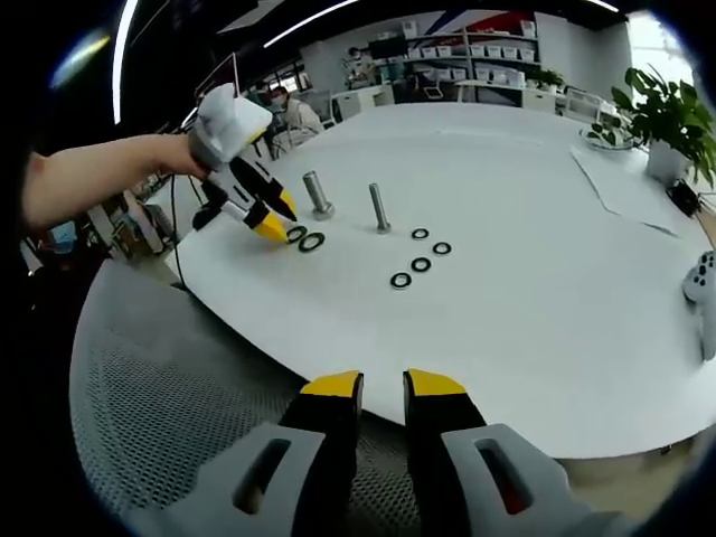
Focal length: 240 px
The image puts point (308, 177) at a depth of 283 millimetres.
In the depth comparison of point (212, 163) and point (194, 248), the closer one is point (212, 163).
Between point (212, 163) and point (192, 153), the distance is 37 millimetres.
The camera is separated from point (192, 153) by 183 millimetres.
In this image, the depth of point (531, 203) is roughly 256 millimetres.
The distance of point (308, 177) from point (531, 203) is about 301 millimetres.
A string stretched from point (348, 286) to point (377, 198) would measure 97 millimetres.
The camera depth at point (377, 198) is 242 millimetres.
